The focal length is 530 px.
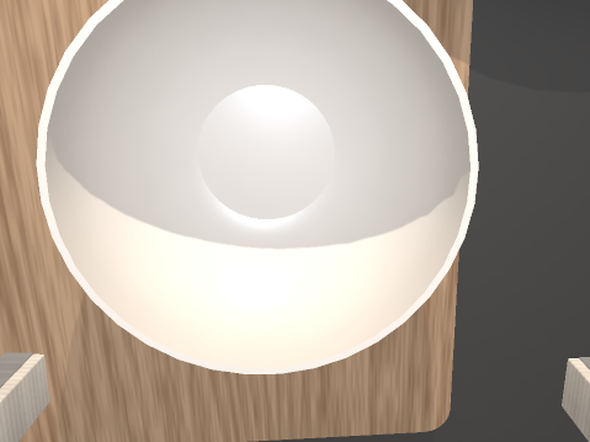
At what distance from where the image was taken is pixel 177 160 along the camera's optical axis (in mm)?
244

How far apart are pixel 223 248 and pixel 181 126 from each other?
6.1 cm

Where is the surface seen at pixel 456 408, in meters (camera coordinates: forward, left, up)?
(0.299, -0.091, -0.105)

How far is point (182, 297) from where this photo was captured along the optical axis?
0.779 feet

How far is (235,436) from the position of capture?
300 millimetres

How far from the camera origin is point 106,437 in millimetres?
298

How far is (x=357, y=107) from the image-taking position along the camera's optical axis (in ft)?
0.77

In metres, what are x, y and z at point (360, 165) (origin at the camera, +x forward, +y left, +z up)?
(0.246, -0.031, 0.026)

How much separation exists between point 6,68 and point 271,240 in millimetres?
142

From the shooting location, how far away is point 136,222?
23.6 cm

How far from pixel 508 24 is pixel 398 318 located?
0.464ft

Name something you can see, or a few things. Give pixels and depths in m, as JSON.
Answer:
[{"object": "bowl", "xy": [258, 160], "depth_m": 0.246}]

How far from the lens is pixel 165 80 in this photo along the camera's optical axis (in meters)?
0.23

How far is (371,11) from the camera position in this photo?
0.628 ft
